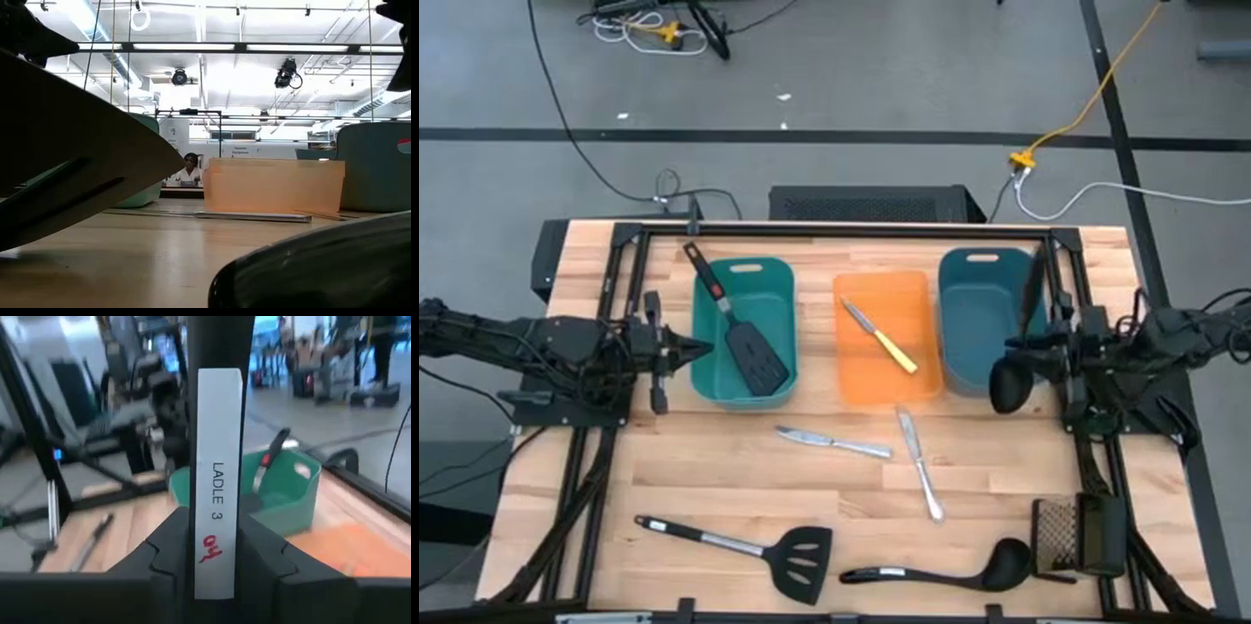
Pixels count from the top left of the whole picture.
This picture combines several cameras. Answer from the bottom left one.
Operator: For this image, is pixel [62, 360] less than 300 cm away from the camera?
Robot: no
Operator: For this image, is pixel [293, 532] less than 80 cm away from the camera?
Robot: yes
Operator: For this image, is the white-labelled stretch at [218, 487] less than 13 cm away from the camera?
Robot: yes
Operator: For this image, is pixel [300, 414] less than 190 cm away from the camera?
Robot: no
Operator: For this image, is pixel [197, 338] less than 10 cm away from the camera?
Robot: yes
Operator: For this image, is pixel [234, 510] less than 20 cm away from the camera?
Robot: yes
